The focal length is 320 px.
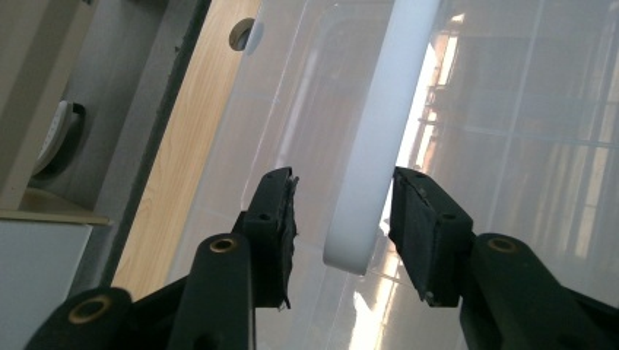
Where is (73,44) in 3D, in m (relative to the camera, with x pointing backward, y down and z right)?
(-1.148, -0.476, -0.863)

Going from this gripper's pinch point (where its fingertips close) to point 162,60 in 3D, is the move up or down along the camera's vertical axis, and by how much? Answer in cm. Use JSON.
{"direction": "up", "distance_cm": 53.6}

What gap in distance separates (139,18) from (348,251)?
1943 mm

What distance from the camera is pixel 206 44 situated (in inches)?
17.99

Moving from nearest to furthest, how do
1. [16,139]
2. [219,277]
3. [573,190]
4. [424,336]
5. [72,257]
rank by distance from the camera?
1. [219,277]
2. [573,190]
3. [424,336]
4. [16,139]
5. [72,257]

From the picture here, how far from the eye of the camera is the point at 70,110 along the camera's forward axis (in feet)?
5.224

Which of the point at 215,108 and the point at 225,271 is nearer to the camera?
the point at 225,271

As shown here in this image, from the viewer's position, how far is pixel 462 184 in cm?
26.6

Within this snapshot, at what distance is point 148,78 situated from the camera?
147.2 centimetres

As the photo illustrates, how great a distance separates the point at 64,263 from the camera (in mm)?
1233

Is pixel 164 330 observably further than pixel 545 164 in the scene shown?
No

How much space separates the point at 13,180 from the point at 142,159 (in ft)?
1.367

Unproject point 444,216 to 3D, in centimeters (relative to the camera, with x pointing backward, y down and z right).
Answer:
(-7.5, 1.0, 3.2)

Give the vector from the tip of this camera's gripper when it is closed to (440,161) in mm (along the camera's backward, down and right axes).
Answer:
(-163, -19, 104)

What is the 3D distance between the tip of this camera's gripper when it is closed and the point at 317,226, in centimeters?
20.7

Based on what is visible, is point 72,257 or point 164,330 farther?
point 72,257

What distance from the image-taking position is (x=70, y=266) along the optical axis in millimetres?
1253

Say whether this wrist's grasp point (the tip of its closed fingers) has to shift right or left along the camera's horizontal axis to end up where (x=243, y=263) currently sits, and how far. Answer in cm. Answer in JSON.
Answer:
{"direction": "left", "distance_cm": 2.4}

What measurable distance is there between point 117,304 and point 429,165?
0.265 m

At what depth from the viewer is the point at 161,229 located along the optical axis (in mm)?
413

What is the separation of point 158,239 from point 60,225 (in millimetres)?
1091

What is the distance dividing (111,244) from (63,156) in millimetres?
649

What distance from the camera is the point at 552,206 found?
23.9 centimetres

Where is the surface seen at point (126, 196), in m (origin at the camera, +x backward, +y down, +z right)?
(-1.358, 0.093, -0.791)

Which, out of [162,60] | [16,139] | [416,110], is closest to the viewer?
[416,110]

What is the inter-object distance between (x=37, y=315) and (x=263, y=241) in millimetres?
1580

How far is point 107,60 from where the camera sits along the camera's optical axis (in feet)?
5.405
